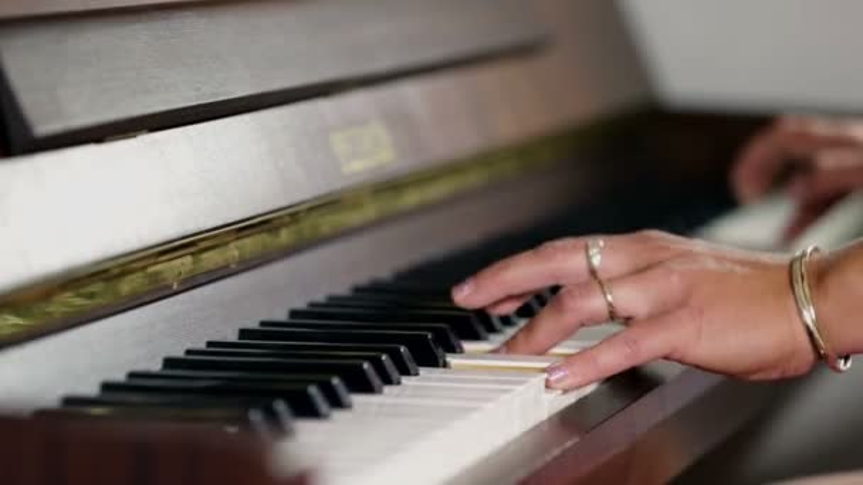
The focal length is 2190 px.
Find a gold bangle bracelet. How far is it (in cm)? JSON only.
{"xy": [809, 311], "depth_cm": 93.8}
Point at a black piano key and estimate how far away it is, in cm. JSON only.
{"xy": [183, 417], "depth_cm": 78.7}
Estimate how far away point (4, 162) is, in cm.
85.8
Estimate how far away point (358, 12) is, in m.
1.091
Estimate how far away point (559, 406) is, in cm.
87.4
